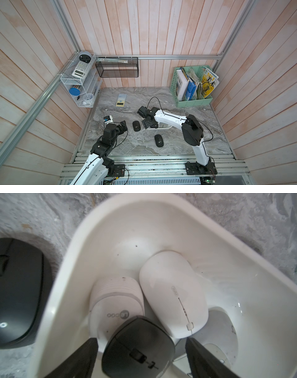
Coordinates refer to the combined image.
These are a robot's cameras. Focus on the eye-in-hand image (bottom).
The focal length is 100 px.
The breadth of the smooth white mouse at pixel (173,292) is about 6.2 cm.
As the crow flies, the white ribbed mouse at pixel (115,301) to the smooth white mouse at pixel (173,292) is 6.1 cm.
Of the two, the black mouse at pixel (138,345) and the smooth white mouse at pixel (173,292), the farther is the smooth white mouse.
